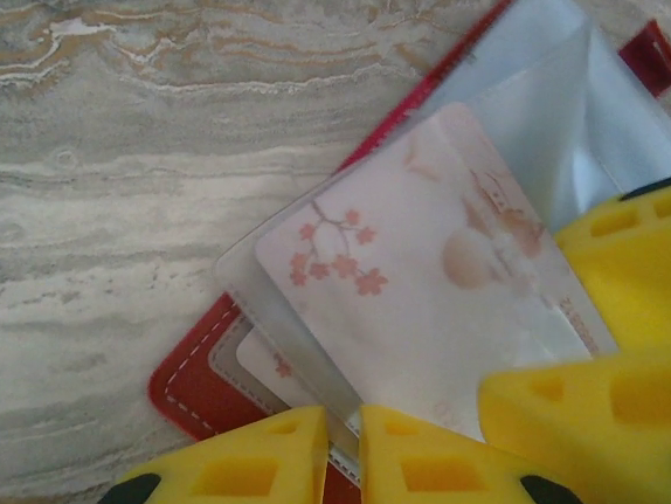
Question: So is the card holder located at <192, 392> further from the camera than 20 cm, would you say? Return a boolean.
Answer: false

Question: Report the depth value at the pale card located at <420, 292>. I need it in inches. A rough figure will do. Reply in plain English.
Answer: From the lens, the pale card located at <420, 292> is about 4 in away.

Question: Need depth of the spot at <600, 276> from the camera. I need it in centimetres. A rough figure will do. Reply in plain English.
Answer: In camera coordinates, the spot at <600, 276> has a depth of 10 cm.

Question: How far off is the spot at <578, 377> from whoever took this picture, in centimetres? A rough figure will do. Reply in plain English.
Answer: The distance from the camera to the spot at <578, 377> is 7 cm.

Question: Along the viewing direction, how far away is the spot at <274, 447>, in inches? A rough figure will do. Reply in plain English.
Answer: The spot at <274, 447> is at a depth of 3 in.

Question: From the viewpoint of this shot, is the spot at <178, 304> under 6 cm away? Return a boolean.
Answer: false

